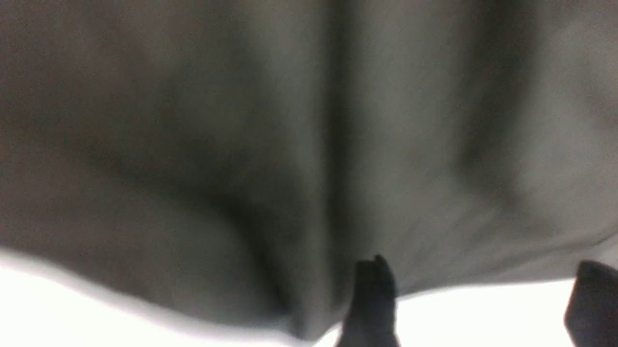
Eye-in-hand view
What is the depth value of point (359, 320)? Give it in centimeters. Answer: About 8.8 cm.
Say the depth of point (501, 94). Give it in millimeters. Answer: Estimated at 185 mm.
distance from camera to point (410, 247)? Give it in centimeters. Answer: Roughly 19.9 cm from the viewpoint.
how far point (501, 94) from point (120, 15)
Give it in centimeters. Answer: About 15.0 cm.
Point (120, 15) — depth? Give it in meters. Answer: Estimated at 0.148 m.
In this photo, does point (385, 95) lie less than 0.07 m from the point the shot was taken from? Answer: No.
